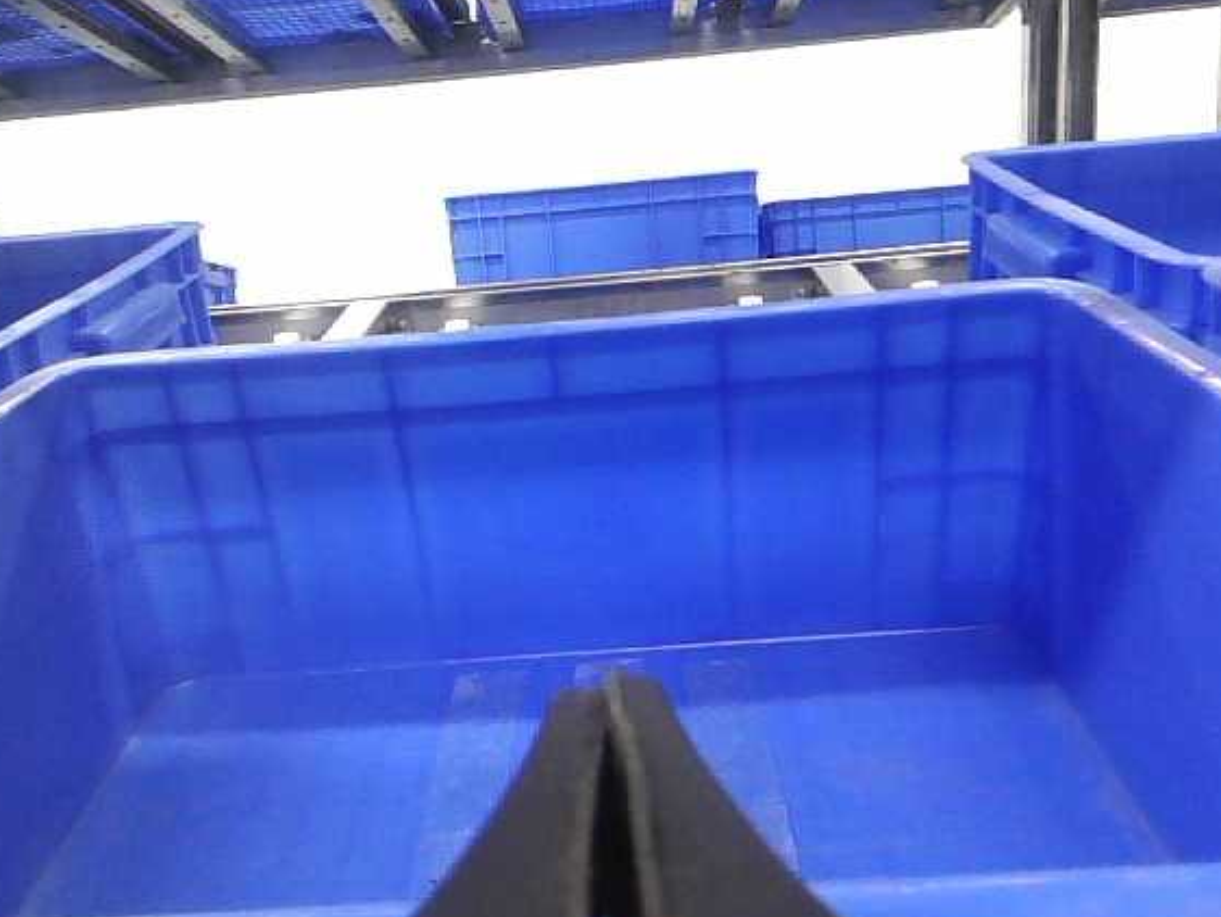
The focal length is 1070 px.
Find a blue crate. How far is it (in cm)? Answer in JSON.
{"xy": [687, 220], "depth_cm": 147.2}
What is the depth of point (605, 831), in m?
0.092
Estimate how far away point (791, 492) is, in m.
0.465
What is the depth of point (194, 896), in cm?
38.8
